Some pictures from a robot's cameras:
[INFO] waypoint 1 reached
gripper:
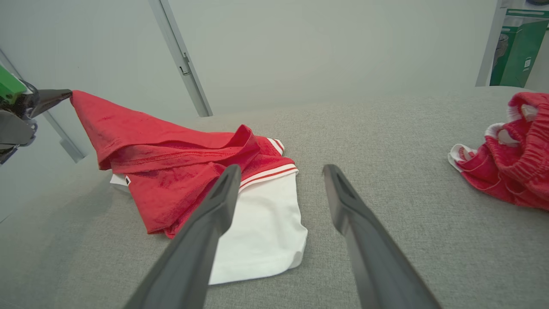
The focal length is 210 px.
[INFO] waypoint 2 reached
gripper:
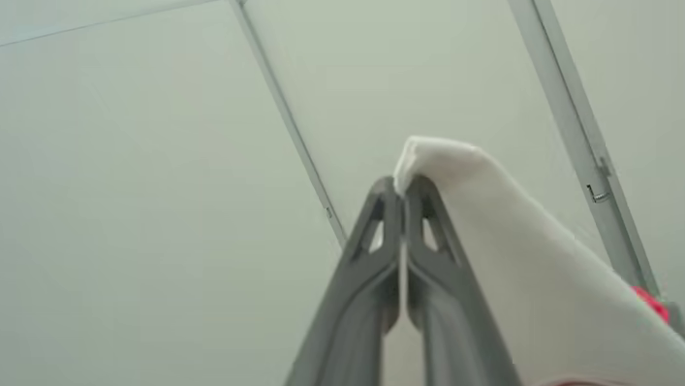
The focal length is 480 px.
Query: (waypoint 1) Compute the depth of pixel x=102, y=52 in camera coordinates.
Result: ~783 mm
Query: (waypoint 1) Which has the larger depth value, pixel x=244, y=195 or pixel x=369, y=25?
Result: Pixel x=369, y=25
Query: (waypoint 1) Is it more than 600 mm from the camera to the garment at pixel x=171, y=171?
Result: Nope
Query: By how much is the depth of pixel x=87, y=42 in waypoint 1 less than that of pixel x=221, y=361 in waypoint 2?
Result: 382 mm
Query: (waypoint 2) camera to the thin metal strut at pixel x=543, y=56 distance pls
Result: ~699 mm
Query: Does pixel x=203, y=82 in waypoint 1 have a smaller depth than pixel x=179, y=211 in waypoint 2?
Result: Yep
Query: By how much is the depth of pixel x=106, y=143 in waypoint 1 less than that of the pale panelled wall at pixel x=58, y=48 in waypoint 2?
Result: 802 mm
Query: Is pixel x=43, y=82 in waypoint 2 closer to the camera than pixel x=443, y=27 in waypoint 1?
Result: Nope
